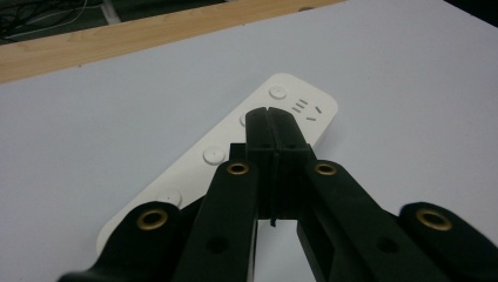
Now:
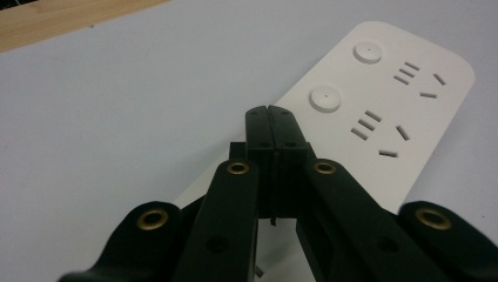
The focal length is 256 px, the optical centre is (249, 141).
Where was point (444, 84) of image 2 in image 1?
[320, 112]
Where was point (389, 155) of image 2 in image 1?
hidden
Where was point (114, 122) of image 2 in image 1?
[102, 137]
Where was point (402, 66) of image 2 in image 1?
[297, 101]
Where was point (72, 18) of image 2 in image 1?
[57, 57]
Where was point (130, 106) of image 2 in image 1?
[114, 126]
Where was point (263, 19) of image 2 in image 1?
[214, 66]
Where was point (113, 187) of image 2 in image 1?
[103, 182]
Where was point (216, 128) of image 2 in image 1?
[179, 141]
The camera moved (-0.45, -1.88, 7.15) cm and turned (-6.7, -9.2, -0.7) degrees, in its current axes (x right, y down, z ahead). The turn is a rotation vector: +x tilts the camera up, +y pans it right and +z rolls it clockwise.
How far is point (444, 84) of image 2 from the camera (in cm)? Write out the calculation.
Match in image 1: (320, 112)
Lens distortion: small
Corrected for the turn = (320, 112) rotated by (6.7, 9.2, 0.7) degrees = (369, 80)
Disparity in x = 369 - 444 = -75 px
Pixels from centre = 369 - 249 = 120 px
Depth = (focal length * move right - pixels from centre * move ahead) / disparity = (256 * (-0.45) - 120 * 7.15) / (-75) = (-115.2 - 858) / (-75) = -973.2 / (-75) = 13.0 cm
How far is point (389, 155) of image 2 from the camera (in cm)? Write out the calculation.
Match in image 1: hidden, so can't triangulate
Estimated depth ~ 11.0 cm
